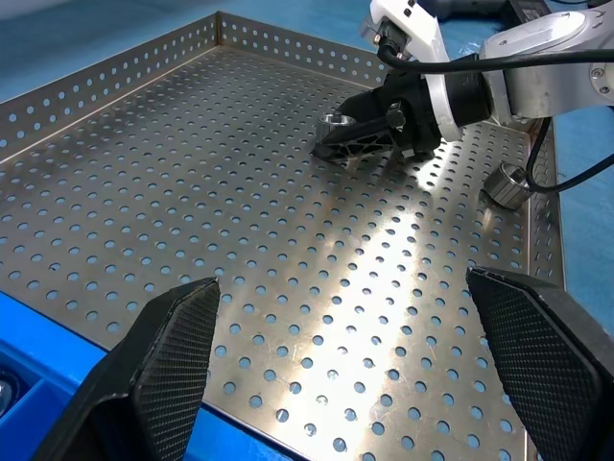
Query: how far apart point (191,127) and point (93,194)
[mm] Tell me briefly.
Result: roughly 105mm
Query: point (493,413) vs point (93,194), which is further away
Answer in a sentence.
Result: I think point (93,194).
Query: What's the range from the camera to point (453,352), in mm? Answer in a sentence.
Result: Point (453,352) sits about 208mm away.
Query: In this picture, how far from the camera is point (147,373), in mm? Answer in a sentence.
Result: It's roughly 64mm from the lens.
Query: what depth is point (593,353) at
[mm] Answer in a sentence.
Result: It's roughly 62mm from the lens.
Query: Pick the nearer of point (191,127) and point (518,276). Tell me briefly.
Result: Should be point (518,276).
